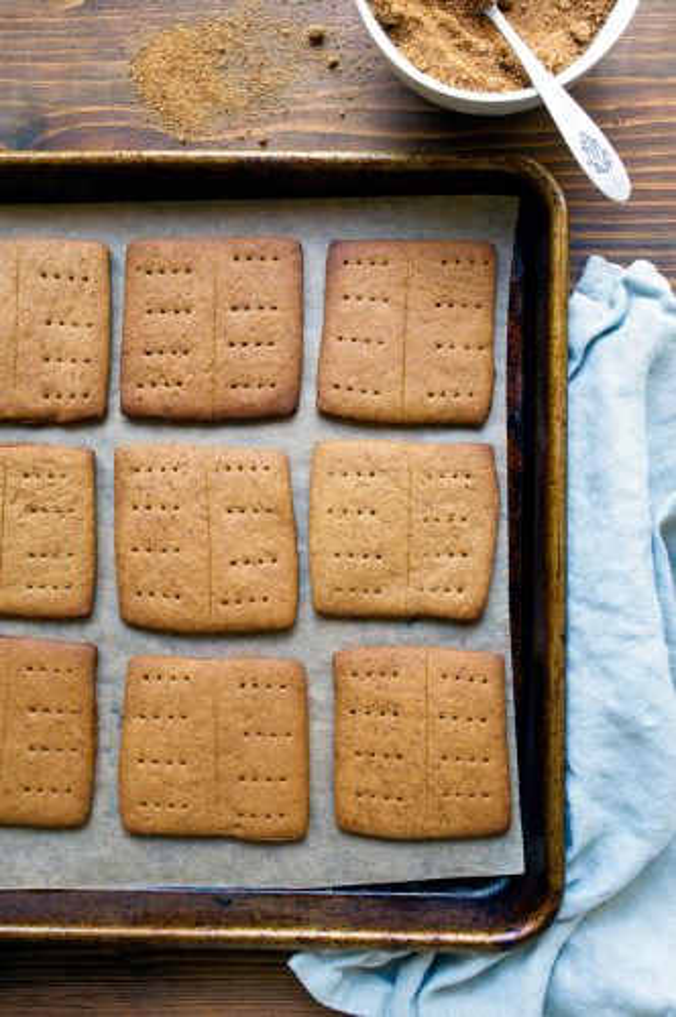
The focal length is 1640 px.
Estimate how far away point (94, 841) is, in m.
0.685
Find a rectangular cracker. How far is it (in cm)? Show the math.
Location: (420, 743)
Opposite edges: (400, 647), (442, 836)
Size in the image = √((442 - 400)² + (836 - 647)²) = 194 px
Real size ≈ 8.0 cm
Depth = focal length × real size / size in the image = 1640 × 8.0 / 194 = 67.6 cm
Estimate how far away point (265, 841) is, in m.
0.679
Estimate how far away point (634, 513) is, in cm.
66.9
